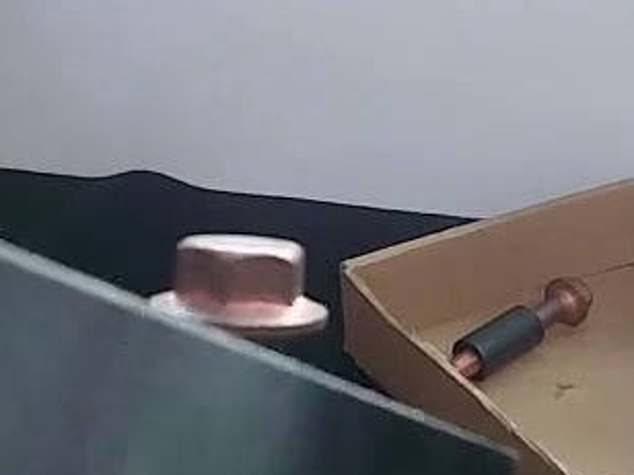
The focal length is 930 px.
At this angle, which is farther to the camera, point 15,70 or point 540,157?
point 15,70

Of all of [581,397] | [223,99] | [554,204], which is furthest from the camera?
[223,99]

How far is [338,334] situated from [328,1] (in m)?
0.172

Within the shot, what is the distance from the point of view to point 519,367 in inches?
14.34

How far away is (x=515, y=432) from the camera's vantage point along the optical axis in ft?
0.905

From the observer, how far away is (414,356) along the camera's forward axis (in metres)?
0.323

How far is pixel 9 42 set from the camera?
53.8 centimetres

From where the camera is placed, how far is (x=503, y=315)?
36.9cm

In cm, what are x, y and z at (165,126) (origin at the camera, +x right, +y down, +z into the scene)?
(-8.5, -6.3, 52.7)

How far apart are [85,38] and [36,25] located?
0.032 m

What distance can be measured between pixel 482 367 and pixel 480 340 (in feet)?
0.034

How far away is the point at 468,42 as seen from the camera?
0.451m

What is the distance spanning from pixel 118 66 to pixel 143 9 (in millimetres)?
38

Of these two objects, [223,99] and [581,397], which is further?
[223,99]

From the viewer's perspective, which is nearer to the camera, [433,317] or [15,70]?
[433,317]

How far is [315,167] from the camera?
1.660 ft

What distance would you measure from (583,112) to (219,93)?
0.610ft

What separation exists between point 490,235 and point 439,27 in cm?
11.4

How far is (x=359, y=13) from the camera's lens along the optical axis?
0.463m

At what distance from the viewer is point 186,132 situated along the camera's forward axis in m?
0.524

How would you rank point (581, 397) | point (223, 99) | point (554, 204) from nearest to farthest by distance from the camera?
point (581, 397), point (554, 204), point (223, 99)

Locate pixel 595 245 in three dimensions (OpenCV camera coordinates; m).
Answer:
(0.122, 0.004, 0.421)

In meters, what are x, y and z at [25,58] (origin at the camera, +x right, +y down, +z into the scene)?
(-0.168, -0.104, 0.539)
